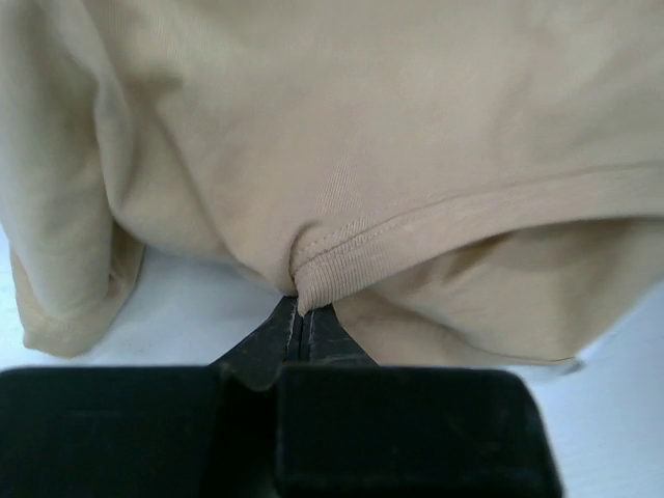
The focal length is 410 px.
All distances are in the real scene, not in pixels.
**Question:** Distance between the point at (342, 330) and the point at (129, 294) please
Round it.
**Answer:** Estimated: 6in.

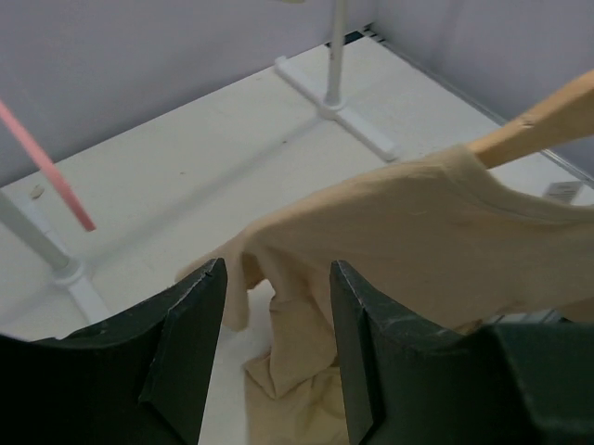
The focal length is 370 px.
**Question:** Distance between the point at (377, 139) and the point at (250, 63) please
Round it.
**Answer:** Estimated: 14in.

